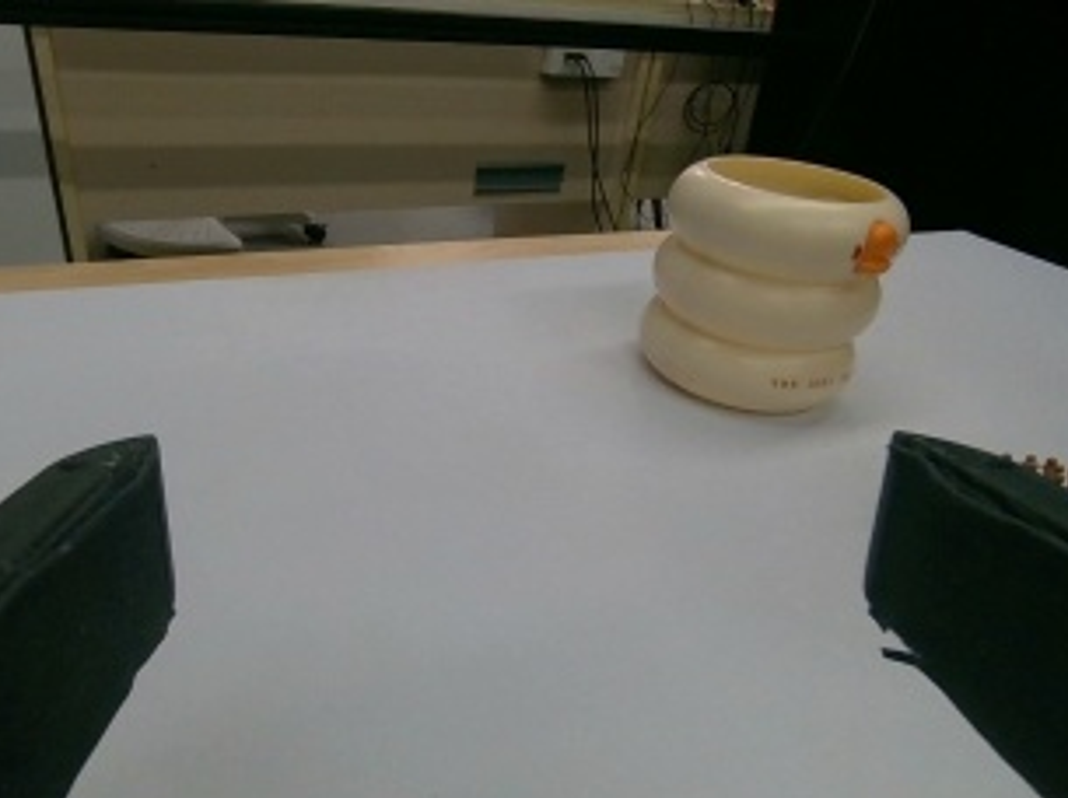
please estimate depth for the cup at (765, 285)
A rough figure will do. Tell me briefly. Close to 32 centimetres.
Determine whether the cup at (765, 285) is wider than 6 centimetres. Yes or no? yes
